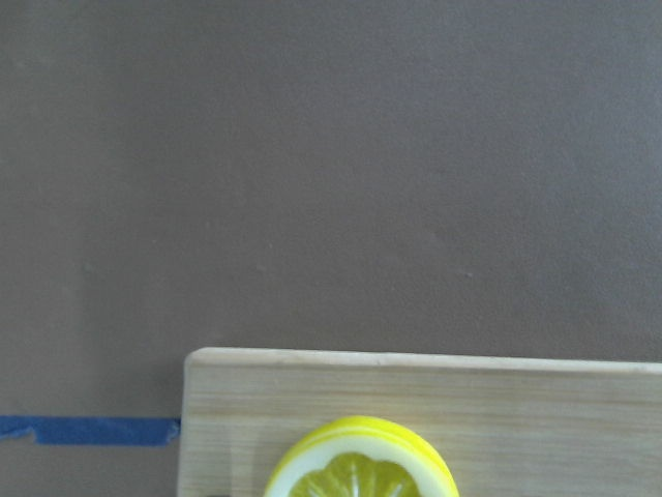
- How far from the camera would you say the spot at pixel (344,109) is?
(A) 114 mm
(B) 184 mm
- (B)
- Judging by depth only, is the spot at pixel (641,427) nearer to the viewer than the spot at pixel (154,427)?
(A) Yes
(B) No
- (A)
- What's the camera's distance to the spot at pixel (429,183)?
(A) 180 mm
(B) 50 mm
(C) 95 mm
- (A)
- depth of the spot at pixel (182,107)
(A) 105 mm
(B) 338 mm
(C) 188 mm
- (C)
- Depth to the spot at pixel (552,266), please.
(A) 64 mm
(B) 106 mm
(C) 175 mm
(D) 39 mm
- (C)
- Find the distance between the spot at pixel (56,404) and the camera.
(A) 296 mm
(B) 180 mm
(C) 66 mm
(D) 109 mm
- (B)
